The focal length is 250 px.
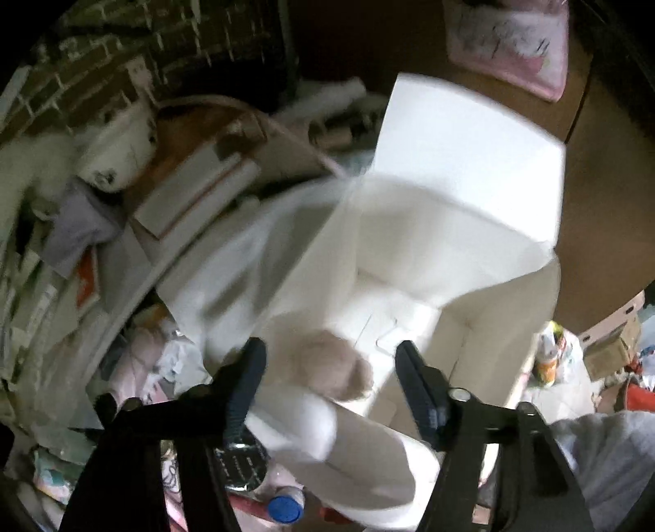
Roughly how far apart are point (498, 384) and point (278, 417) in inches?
5.09

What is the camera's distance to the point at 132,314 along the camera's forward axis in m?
0.25

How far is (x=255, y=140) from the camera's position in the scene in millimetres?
235

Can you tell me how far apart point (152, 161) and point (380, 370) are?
31.8 centimetres

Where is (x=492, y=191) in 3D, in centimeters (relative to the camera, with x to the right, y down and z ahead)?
(10.2, -5.4, 12.5)

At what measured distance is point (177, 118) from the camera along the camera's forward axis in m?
0.23

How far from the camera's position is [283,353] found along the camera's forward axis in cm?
15.6

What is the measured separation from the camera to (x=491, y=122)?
10.6cm

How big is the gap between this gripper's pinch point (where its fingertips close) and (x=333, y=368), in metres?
0.04

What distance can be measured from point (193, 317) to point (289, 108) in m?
0.34

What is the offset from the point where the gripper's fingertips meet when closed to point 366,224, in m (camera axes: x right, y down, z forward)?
(0.031, -0.079, 0.065)

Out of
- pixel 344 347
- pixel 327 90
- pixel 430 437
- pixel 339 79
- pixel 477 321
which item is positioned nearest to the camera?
pixel 430 437

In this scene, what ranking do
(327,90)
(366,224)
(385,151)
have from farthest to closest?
(327,90) → (366,224) → (385,151)

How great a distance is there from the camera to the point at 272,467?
18.9 centimetres

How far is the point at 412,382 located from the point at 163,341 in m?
0.28

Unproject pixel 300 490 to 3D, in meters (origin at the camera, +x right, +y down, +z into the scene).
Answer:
(-0.026, 0.201, 0.177)

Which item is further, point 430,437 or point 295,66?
point 295,66

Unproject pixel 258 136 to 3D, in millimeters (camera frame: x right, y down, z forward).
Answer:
(-75, -154, 234)

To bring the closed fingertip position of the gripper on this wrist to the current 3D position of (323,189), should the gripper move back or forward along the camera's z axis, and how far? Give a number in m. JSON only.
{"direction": "forward", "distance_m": 0.022}

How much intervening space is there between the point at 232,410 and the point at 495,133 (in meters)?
0.19

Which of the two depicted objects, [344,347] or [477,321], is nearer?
[344,347]

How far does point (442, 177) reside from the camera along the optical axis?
13.3cm

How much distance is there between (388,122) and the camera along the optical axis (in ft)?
0.42

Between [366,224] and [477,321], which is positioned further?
[477,321]

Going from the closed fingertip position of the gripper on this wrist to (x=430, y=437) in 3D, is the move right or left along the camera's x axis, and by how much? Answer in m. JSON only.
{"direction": "right", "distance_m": 0.034}

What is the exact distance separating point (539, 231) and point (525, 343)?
0.07 meters

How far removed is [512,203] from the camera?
0.12m
